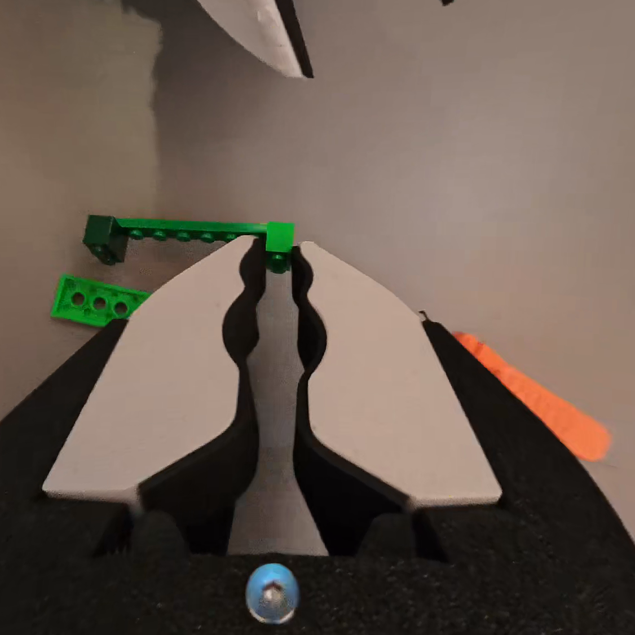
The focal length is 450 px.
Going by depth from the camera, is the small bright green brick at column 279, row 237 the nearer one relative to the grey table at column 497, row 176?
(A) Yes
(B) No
A
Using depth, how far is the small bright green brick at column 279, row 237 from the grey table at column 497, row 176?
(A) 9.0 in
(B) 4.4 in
B
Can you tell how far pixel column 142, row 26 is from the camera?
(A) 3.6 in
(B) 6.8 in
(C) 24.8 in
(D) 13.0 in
B
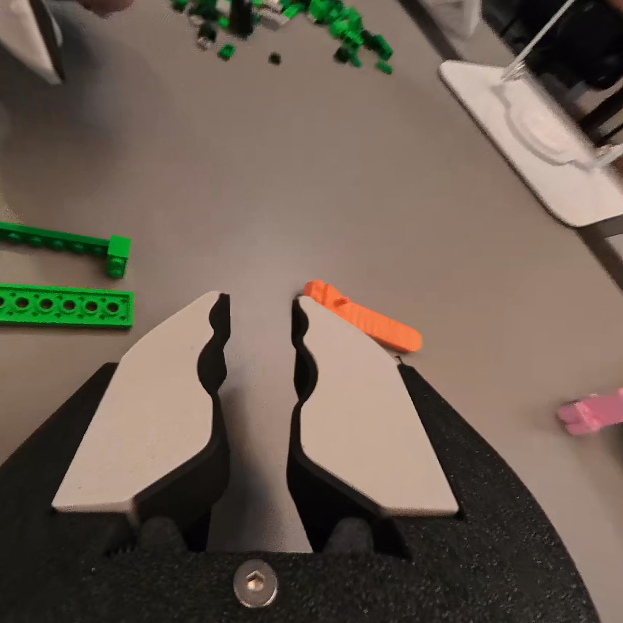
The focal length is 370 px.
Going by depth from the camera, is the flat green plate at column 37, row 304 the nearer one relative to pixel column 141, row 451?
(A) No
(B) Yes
A
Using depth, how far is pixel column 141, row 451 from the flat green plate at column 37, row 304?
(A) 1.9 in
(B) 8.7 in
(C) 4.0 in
C
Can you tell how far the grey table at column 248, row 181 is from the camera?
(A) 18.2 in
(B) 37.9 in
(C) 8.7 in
C
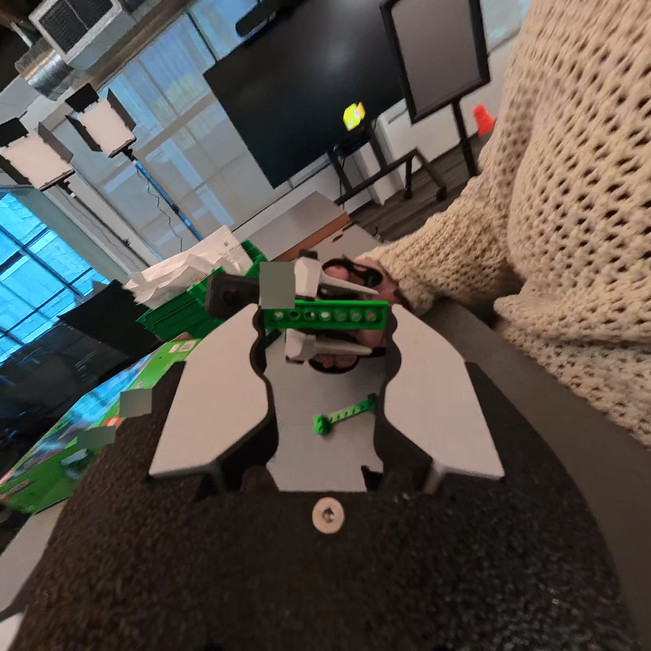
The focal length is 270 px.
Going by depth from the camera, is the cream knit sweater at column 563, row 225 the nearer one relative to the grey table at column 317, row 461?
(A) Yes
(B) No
A
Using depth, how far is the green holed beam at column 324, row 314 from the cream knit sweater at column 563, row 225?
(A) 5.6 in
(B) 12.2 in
A
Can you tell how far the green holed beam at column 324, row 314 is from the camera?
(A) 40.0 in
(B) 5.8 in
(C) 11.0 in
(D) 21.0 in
B
